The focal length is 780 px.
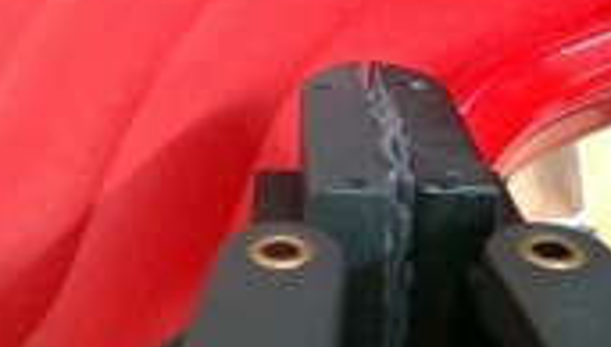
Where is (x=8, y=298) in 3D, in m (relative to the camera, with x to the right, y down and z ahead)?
(-0.051, 0.021, 0.134)

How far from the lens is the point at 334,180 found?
0.274 ft

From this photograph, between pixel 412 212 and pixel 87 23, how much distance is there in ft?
0.294

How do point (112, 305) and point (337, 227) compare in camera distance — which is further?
point (112, 305)

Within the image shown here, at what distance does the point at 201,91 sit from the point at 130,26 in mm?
19

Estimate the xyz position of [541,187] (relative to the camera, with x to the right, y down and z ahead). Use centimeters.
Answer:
(14.5, 0.8, 48.4)

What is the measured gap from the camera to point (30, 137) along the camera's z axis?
14.1 centimetres

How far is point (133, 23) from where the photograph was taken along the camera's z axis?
0.490ft

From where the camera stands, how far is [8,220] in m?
0.138

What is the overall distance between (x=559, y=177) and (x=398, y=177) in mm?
408

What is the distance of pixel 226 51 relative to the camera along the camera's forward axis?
0.150 metres

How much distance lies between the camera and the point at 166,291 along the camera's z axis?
13.4 cm

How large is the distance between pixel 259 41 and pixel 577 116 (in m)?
0.061

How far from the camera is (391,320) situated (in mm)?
87

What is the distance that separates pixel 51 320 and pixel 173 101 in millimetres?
45

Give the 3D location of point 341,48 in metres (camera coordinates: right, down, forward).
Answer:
(0.007, -0.025, 0.155)

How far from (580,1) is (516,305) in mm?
113

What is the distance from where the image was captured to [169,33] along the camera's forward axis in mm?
150

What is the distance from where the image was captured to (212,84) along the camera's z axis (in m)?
0.148
